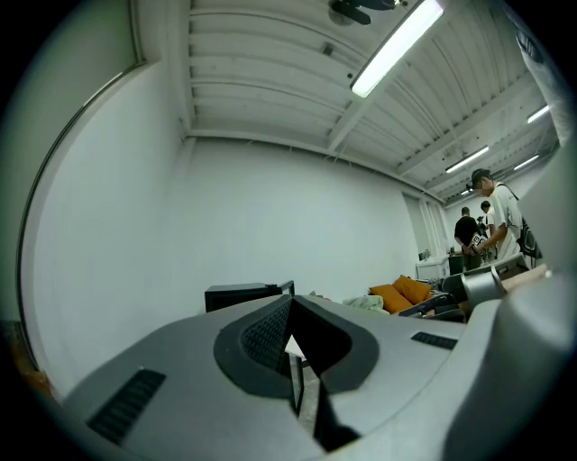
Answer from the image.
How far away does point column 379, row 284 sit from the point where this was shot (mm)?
The camera is 1727 millimetres from point column 379, row 284.
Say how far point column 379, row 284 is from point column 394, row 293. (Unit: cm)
approx 28.7 centimetres
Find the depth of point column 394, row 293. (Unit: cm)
Maybe 145.4 centimetres.
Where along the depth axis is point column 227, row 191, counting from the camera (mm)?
About 1330 millimetres from the camera.
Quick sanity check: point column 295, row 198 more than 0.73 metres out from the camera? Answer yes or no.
yes
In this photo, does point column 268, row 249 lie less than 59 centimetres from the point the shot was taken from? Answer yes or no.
no
